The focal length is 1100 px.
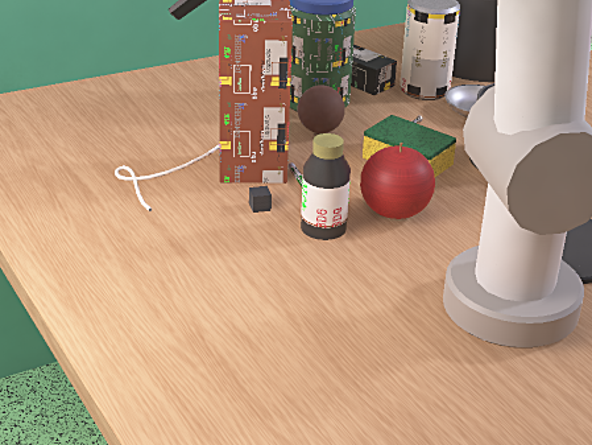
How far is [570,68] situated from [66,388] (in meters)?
1.213

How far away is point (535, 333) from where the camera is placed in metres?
0.969

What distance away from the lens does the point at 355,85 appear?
143.4 cm

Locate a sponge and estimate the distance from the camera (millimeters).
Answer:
(410, 137), 1246 millimeters

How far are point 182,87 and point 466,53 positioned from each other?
14.73 inches

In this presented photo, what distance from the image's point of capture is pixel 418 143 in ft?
4.053

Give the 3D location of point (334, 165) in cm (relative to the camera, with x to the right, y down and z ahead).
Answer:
(3.8, -5.6, 108.7)

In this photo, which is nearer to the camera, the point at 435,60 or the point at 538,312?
the point at 538,312

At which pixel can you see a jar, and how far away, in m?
(321,37), 1.303 m

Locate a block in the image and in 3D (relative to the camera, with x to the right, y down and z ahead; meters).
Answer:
[260,198], at (-0.037, -0.025, 1.157)

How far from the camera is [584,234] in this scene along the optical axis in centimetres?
113.5

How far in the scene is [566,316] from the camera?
38.34 inches

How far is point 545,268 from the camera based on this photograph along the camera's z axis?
38.11 inches

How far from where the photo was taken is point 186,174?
122.7cm

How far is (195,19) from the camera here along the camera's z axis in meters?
1.716

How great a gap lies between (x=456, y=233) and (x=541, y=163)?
0.875 ft

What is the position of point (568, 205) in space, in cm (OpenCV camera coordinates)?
(22.9, -1.5, 91.5)

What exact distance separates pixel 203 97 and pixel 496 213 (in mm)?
547
